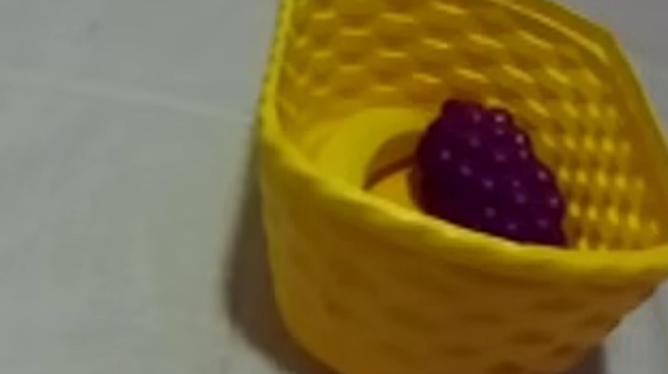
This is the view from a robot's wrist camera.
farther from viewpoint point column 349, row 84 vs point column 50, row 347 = Point column 349, row 84
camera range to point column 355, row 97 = 46.4 centimetres
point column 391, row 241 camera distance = 28.3 centimetres
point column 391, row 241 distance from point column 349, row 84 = 19.1 centimetres
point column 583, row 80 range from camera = 43.3 centimetres
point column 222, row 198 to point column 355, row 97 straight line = 10.2 centimetres
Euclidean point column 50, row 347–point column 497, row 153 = 22.8 centimetres
